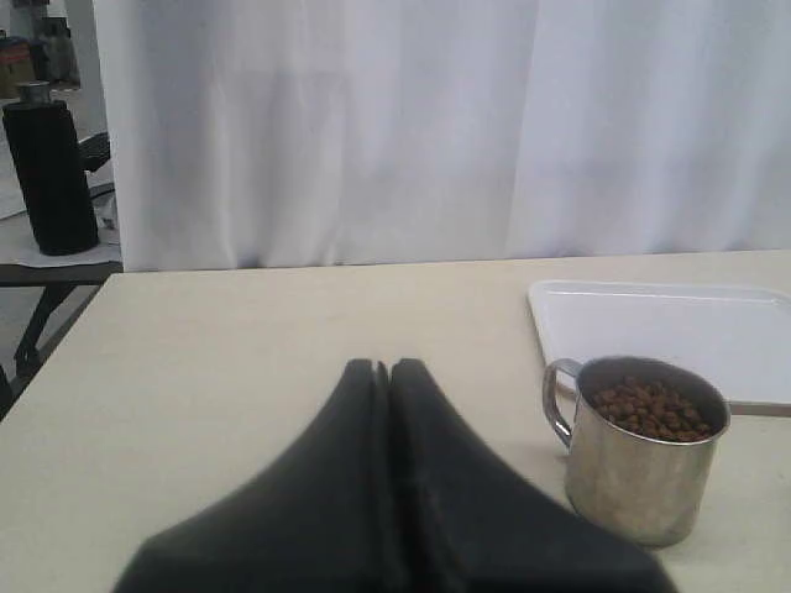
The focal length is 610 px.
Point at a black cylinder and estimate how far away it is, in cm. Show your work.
Location: (50, 173)
Edge pixels: (28, 84), (72, 253)
Span in the image = √((72 − 28)² + (253 − 84)²) = 175 px
Actual span ≈ 20.0 cm
Distance from the camera = focal length × actual span ÷ span in the image = 610 × 20.0 ÷ 175 = 69.7 cm
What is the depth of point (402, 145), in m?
0.65
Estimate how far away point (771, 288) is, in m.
0.65
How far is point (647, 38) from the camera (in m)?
0.63
